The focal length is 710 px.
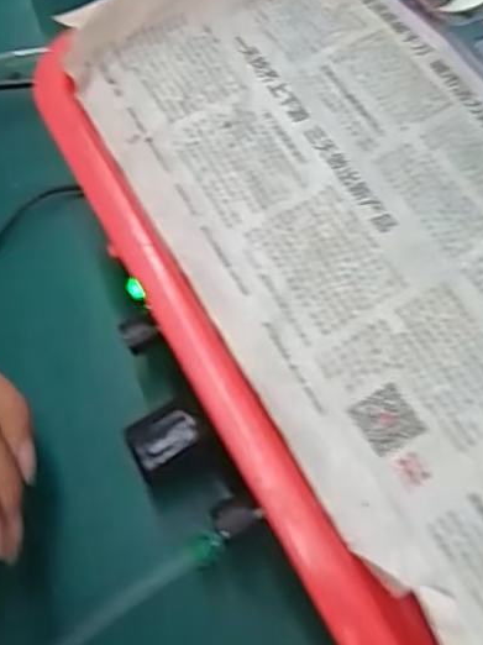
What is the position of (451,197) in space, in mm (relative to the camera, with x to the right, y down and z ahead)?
(82, -50, 271)

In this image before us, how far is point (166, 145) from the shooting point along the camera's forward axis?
0.288 meters

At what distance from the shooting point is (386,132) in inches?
11.13

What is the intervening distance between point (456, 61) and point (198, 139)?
118 millimetres

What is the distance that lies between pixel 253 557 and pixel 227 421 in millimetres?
97

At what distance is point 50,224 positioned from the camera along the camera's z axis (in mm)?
373

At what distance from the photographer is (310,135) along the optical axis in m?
0.286

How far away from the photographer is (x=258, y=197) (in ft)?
0.908

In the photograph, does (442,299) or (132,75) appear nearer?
(442,299)

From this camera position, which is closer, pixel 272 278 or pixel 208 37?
pixel 272 278

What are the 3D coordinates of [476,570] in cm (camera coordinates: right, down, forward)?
(7.0, 7.1, 22.5)

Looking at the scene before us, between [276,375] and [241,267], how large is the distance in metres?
0.043

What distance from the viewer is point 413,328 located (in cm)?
25.6

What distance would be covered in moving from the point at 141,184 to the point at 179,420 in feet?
0.312

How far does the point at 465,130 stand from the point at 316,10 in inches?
3.60

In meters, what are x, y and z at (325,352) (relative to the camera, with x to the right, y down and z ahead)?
(0.030, 0.009, 0.254)

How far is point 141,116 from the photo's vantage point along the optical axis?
0.292m

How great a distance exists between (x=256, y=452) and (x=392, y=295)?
7.5 cm

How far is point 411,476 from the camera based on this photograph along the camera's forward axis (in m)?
0.236

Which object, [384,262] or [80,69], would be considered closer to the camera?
[384,262]

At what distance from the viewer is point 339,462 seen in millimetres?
239
